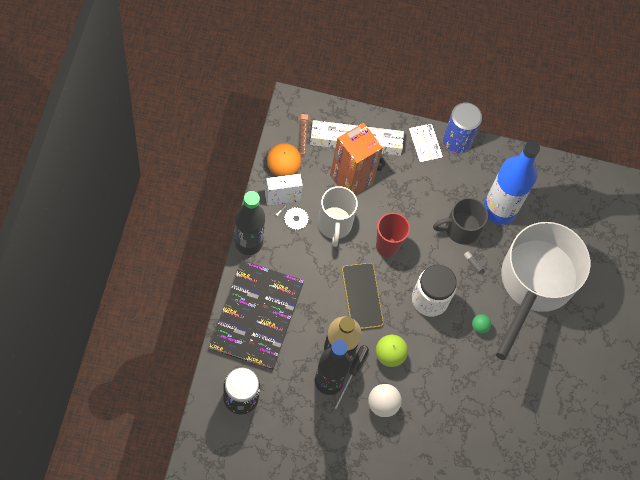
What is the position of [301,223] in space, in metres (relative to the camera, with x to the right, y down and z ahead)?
(-0.040, -0.035, 2.675)

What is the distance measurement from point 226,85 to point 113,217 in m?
0.611

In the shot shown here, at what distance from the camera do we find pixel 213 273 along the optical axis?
3400 millimetres

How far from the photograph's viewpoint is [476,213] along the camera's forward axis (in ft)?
8.853

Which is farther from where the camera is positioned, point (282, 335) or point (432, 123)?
point (432, 123)

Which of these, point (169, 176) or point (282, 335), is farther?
point (169, 176)

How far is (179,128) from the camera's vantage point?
355.7 cm

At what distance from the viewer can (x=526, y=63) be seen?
12.233ft

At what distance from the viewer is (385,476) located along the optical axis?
2494 millimetres

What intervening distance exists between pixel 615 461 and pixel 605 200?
58.3 cm

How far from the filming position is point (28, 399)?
2747 mm

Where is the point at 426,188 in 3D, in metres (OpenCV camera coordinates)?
(0.234, -0.113, 2.740)

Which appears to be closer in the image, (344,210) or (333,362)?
(333,362)

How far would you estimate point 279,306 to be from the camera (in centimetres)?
259.5

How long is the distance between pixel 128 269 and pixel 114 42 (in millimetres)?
832

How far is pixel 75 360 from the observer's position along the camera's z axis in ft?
10.463

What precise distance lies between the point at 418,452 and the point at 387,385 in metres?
0.150

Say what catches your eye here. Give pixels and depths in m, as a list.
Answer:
- box (356, 159): 2.548 m
- bottle (249, 225): 2.510 m
